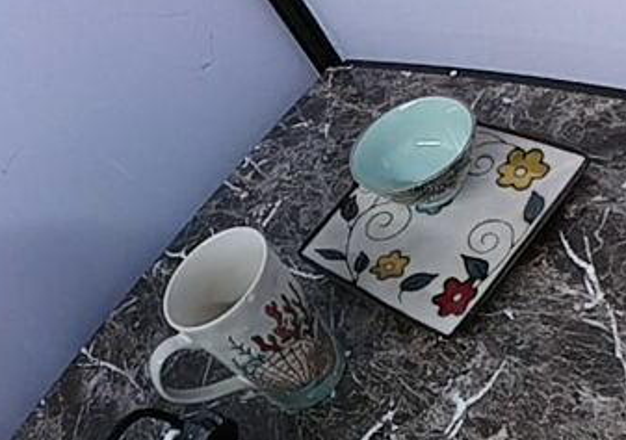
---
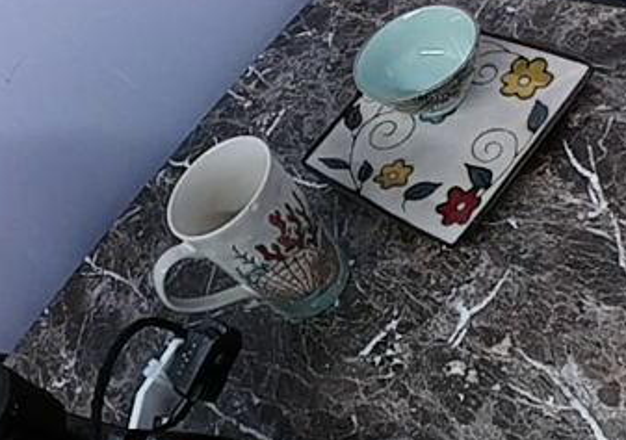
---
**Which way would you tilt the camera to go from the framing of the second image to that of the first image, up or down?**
up

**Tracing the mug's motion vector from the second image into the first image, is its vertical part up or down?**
down

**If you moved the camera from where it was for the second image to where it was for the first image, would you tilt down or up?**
up

